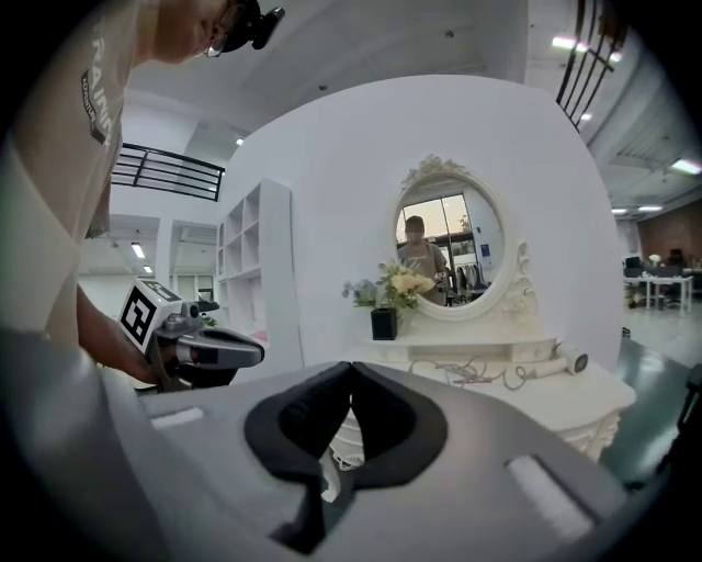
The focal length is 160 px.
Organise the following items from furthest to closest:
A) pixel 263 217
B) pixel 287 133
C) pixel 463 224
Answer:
pixel 287 133 > pixel 263 217 > pixel 463 224

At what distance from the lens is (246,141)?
6.447ft

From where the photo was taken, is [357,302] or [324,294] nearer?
[357,302]

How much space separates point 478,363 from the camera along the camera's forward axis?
47.5 cm

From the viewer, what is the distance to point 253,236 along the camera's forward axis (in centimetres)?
117.1

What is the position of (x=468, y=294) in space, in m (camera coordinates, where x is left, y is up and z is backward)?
(-0.492, -0.061, -0.610)

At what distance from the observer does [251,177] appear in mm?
1647

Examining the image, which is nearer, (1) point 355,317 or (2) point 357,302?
(2) point 357,302

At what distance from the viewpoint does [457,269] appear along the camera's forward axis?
2.082ft

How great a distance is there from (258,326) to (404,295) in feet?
4.80

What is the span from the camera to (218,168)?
8.126 ft

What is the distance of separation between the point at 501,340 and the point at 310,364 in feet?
3.70

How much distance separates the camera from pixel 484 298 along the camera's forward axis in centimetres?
55.5

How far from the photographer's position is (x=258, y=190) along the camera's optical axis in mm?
1078

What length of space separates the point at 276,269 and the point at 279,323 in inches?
14.18

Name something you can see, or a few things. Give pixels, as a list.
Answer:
- hair dryer (562, 364)
- oval mirror (449, 236)

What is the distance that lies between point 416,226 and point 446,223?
0.14m

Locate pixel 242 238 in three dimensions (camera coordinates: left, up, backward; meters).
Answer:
(0.838, 0.320, -1.130)
